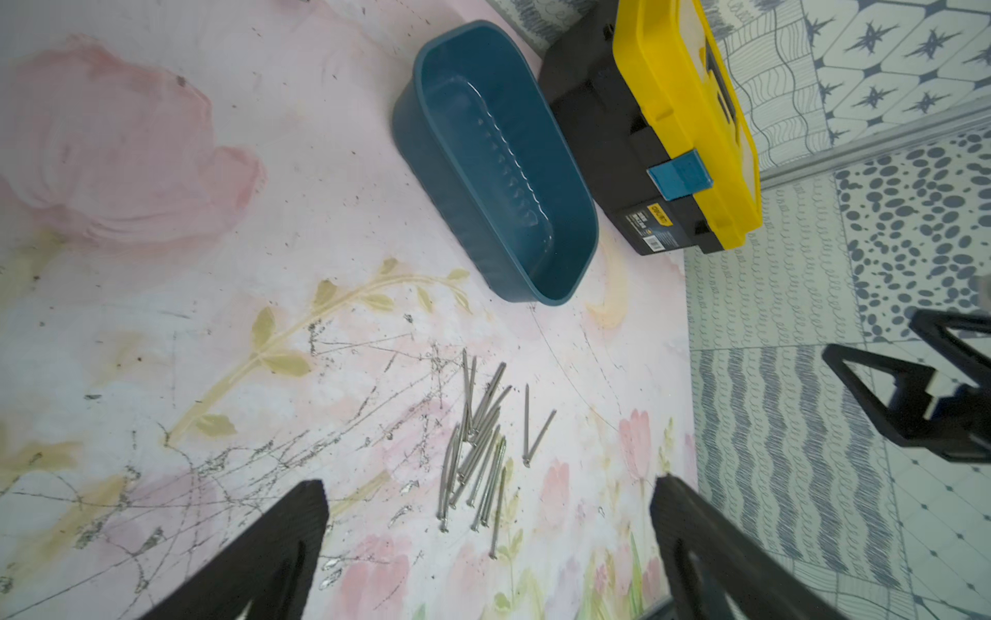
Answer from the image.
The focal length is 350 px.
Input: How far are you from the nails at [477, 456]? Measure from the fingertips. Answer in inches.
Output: 10.0 inches.
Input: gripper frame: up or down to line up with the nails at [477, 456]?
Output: Down.
